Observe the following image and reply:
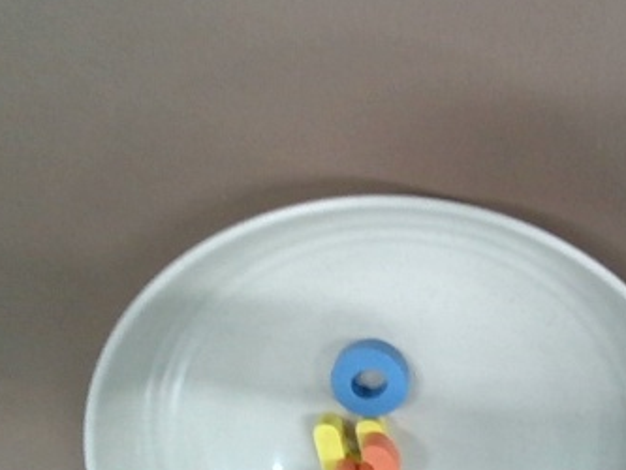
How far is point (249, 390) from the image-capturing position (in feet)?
0.797

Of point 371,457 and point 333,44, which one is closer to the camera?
point 333,44

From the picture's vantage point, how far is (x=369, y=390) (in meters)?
0.235

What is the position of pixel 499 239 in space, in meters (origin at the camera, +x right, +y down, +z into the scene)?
(0.053, 0.001, 0.202)

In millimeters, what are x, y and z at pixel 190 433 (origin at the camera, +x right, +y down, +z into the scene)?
(-41, 67, 250)

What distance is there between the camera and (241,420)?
0.248 meters

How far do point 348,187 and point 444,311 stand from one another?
0.157ft

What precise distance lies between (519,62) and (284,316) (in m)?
0.103

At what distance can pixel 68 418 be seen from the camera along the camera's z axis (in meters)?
0.268

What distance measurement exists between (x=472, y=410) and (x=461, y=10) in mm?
124

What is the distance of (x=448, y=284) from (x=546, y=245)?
0.116 ft

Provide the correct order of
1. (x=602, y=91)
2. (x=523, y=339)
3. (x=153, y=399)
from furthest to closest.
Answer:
(x=153, y=399) > (x=523, y=339) > (x=602, y=91)

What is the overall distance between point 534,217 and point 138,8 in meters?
0.127

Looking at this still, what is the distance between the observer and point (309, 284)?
0.737 ft

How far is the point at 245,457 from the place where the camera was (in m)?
0.253

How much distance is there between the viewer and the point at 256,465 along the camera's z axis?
25.4 centimetres

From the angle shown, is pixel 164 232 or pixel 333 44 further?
pixel 164 232

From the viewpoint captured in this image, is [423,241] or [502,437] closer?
[423,241]

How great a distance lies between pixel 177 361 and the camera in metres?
0.237

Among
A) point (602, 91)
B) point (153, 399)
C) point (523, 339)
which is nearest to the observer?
point (602, 91)

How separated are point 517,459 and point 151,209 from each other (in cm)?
14.4

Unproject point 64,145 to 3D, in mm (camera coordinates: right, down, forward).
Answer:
(-73, -26, 234)

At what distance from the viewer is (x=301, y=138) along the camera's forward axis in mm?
219
